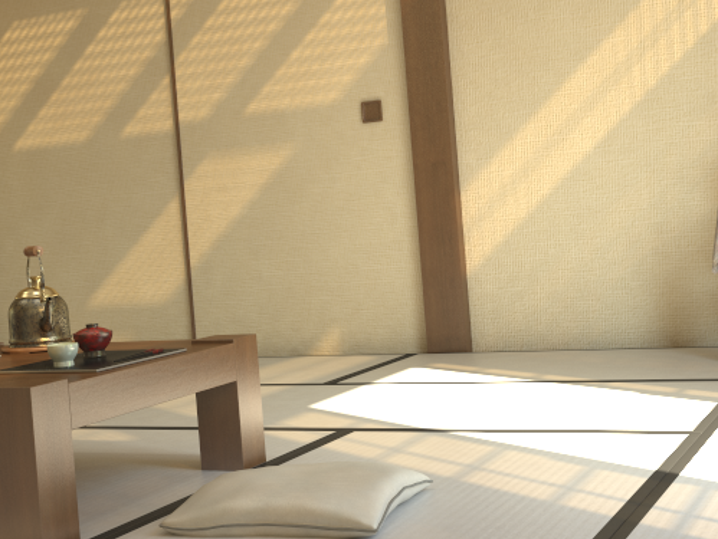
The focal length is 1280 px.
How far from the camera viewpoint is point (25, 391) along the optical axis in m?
2.55

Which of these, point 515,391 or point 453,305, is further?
point 453,305

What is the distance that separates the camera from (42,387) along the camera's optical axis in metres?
2.58

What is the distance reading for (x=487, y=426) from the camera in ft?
12.6

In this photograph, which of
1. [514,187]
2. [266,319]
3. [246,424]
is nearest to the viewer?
[246,424]

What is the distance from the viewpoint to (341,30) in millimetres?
6089

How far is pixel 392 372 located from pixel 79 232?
2.31 meters

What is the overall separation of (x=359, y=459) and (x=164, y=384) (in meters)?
0.66

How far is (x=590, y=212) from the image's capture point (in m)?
5.69

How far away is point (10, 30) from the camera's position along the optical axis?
688 cm

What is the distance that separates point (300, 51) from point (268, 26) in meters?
0.21

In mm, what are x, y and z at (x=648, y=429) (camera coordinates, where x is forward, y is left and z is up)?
(3628, -788, -438)

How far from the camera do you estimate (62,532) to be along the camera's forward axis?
8.60 ft

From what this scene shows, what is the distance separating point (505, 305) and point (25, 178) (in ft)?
9.13

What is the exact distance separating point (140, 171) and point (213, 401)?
3.43 metres

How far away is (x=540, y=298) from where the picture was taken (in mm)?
5803

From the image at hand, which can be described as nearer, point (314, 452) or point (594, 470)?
point (594, 470)

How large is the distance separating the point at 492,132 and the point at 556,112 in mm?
295

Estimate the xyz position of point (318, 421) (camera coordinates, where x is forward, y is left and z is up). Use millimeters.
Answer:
(4117, 131, -489)

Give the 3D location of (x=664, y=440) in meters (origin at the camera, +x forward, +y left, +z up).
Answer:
(3.45, -0.79, -0.44)

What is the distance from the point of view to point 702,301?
18.2 feet

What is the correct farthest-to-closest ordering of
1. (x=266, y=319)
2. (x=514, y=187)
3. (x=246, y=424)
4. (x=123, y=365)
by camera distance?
(x=266, y=319), (x=514, y=187), (x=246, y=424), (x=123, y=365)

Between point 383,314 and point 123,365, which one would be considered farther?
point 383,314
